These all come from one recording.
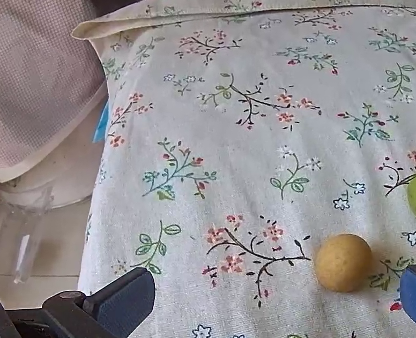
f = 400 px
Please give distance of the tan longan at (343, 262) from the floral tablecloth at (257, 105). approx. 0.143 m
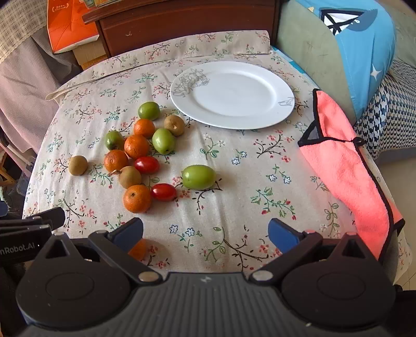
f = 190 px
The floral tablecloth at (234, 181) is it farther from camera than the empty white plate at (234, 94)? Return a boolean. false
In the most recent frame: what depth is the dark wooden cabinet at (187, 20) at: approx. 0.343 m
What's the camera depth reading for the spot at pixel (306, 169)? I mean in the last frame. approx. 0.222 m
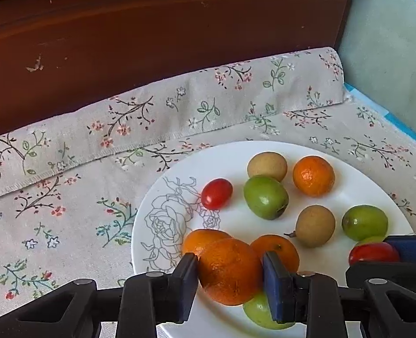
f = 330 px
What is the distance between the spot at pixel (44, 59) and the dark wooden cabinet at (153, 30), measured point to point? approx. 0.098 m
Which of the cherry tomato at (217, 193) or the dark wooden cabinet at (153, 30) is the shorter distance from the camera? the cherry tomato
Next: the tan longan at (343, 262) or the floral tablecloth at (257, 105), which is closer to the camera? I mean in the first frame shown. the tan longan
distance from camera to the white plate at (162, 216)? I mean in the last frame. approx. 0.216 m
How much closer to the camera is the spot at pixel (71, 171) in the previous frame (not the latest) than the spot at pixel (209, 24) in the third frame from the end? 0.134 m
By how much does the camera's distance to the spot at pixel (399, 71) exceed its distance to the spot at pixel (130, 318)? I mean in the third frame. approx. 0.275 m
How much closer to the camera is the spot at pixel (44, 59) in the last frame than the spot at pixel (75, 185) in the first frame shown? 0.400 m
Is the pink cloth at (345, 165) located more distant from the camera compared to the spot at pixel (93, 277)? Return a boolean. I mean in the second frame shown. true
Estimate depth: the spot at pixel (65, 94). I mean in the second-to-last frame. approx. 0.369 m
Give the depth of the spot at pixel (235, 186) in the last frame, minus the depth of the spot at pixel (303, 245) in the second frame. 0.175 m
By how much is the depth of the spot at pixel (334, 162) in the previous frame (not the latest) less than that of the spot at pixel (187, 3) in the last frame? 0.072 m
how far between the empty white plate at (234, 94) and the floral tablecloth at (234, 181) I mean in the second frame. approx. 0.160 m
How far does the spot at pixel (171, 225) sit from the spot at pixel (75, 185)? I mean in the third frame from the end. approx. 0.458 m
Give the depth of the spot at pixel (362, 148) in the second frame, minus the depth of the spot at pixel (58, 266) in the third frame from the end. -0.358 m
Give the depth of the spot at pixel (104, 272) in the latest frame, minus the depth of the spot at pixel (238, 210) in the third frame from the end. -0.031 m
